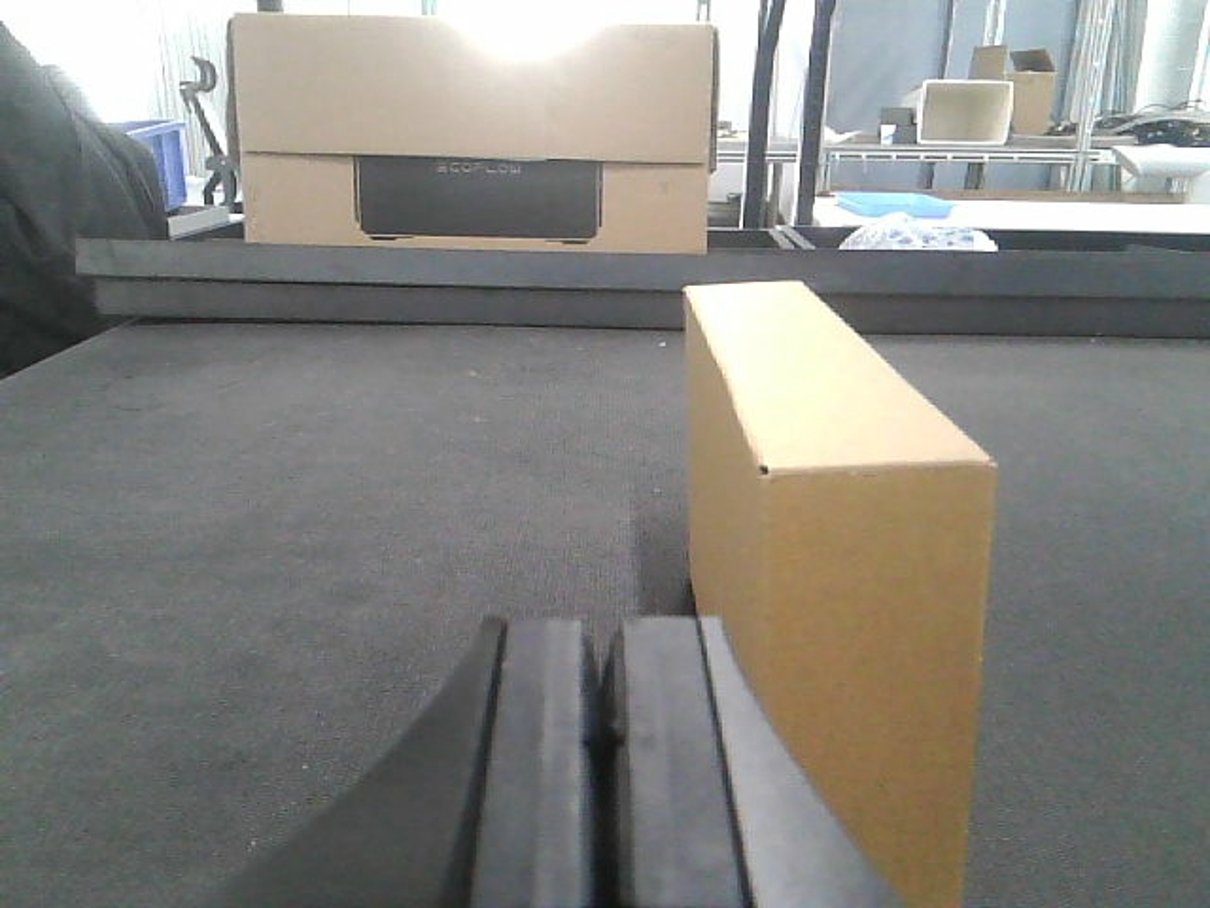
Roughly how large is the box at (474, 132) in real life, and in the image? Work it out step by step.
Physical size ≈ 46.4 cm
Edge pixels: (238, 126), (712, 140)
Size in the image = √((712 - 238)² + (140 - 126)²) = 474 px
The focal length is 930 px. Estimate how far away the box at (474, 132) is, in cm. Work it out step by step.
Depth = focal length × physical size / size in the image = 930 × 46.4 / 474 = 91.0 cm
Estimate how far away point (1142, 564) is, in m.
0.48
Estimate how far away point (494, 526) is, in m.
0.52
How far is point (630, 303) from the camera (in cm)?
93.7
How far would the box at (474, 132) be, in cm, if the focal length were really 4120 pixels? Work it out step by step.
Depth = focal length × physical size / size in the image = 4120 × 46.4 / 474 = 403.3 cm
